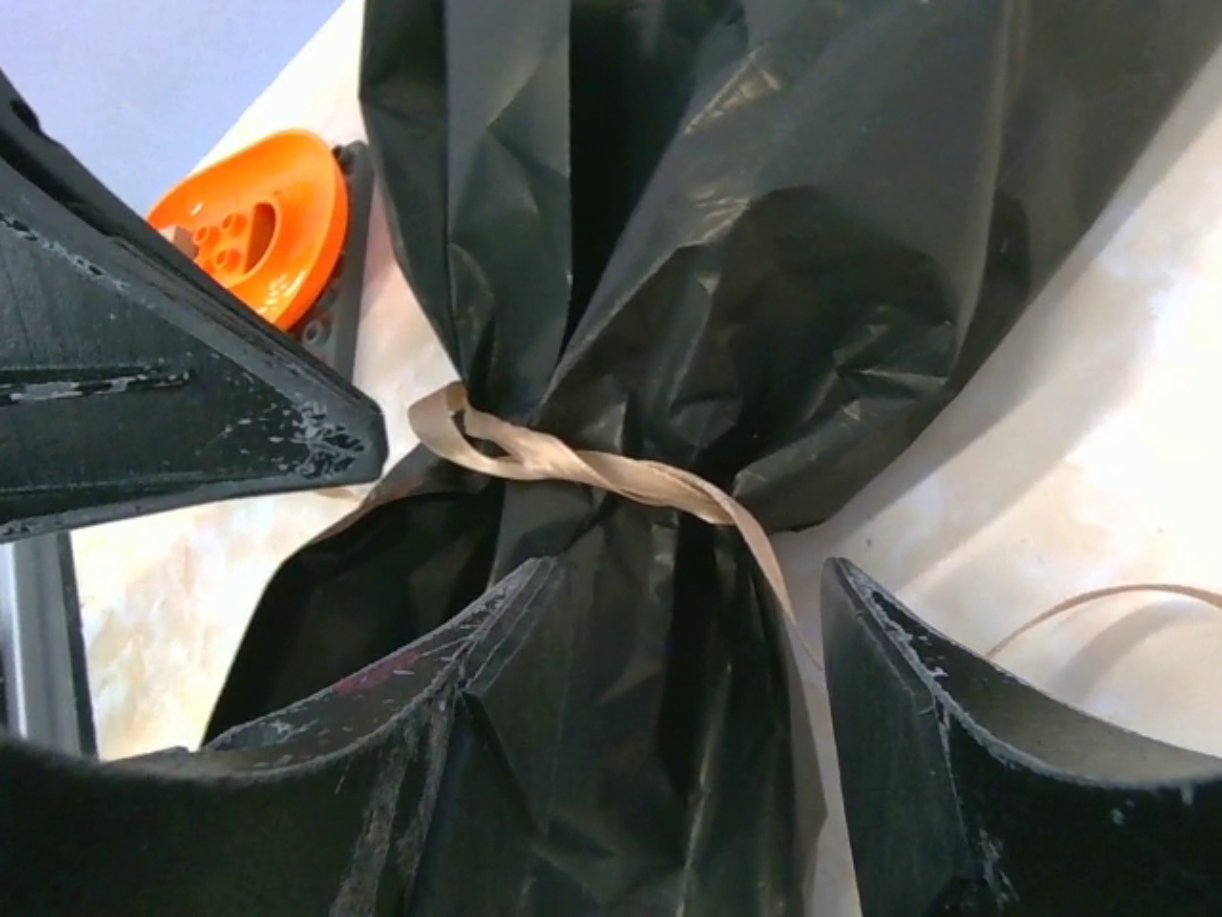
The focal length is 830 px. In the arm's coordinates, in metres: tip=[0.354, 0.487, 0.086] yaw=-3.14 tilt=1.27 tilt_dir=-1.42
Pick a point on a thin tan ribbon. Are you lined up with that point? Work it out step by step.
Thin tan ribbon: pixel (541, 459)
Where the gripper would land if lowered vertically: (754, 607)
Gap right in the image ≈ -0.032 m
Gap up in the image ≈ 0.026 m
Image right, in the arm's axes = (cos(yaw), sin(yaw)) = (cos(-3.14), sin(-3.14)) = (-1.000, -0.002)
Image up, in the arm's axes = (-sin(yaw), cos(yaw)) = (0.002, -1.000)
Move = gap right · image right + gap up · image up = -0.032 · (-1.000, -0.002) + 0.026 · (0.002, -1.000) = (0.032, -0.026) m
Goal = tip + move = (0.354, 0.487) + (0.032, -0.026) = (0.386, 0.461) m
Length of the move = √(0.032² + (-0.026)²) = 0.041 m
Lined up (within 0.02 m)? 0.041 ≥ 0.02, so no
